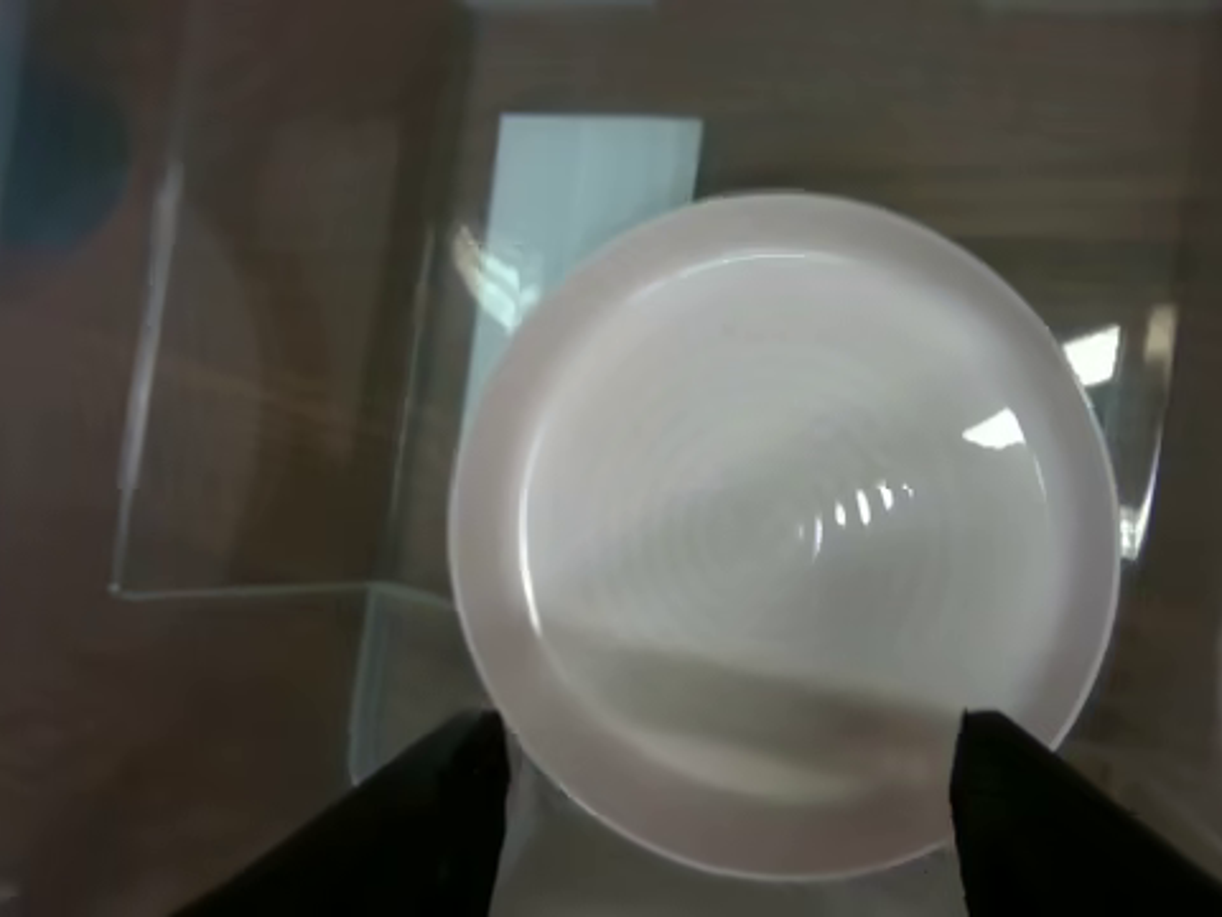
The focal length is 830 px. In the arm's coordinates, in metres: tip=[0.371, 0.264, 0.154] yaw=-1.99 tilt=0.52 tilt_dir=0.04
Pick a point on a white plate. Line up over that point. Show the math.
White plate: pixel (787, 520)
Spot straight below the gripper: (842, 592)
Gap right in the picture ≈ -0.017 m
Gap up in the picture ≈ 0.020 m
Picture right, in the arm's axes = (cos(yaw), sin(yaw)) = (cos(-1.99), sin(-1.99)) = (-0.407, -0.913)
Picture up, in the arm's axes = (-sin(yaw), cos(yaw)) = (0.913, -0.407)
Move = gap right × picture right + gap up × picture up = -0.017 × (-0.407, -0.913) + 0.020 × (0.913, -0.407) = (0.025, 0.007) m
Target = tip + move = (0.371, 0.264) + (0.025, 0.007) = (0.396, 0.271) m
Distance to move = √(0.025² + 0.007²) = 0.026 m
Already lined up (within 0.02 m)? 0.026 ≥ 0.02, so no
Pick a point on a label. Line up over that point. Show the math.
Label: pixel (584, 179)
Spot straight below the gripper: (842, 592)
Gap right in the picture ≈ -0.089 m
Gap up in the picture ≈ 0.133 m
Picture right, in the arm's axes = (cos(yaw), sin(yaw)) = (cos(-1.99), sin(-1.99)) = (-0.407, -0.913)
Picture up, in the arm's axes = (-sin(yaw), cos(yaw)) = (0.913, -0.407)
Move = gap right × picture right + gap up × picture up = -0.089 × (-0.407, -0.913) + 0.133 × (0.913, -0.407) = (0.158, 0.027) m
Target = tip + move = (0.371, 0.264) + (0.158, 0.027) = (0.529, 0.291) m
Distance to move = √(0.158² + 0.027²) = 0.160 m
Already lined up (within 0.02 m)? 0.160 ≥ 0.02, so no
